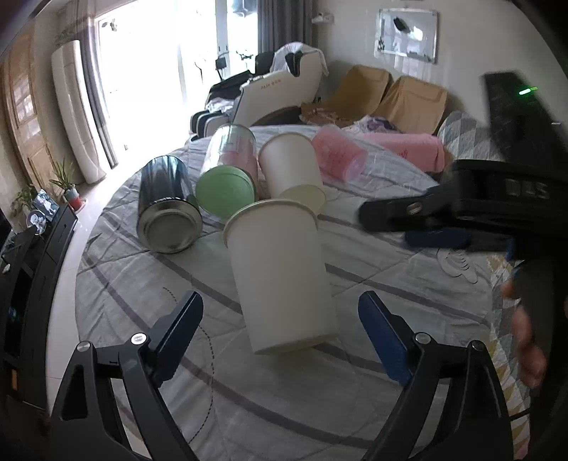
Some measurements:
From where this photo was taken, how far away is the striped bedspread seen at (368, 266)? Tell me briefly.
Its depth is about 18.5 centimeters.
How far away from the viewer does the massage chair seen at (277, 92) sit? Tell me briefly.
It's roughly 145.8 centimeters from the lens.
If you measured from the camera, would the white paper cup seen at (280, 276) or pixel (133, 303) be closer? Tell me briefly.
That would be the white paper cup seen at (280, 276).
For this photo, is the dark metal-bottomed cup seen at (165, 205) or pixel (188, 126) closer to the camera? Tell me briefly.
Looks like the dark metal-bottomed cup seen at (165, 205).
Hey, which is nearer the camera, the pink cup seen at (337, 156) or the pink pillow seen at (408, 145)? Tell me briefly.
I'd say the pink cup.
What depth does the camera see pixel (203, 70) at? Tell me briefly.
Maybe 195.1 centimeters.
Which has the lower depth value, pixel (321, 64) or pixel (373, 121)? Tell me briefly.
Pixel (373, 121).
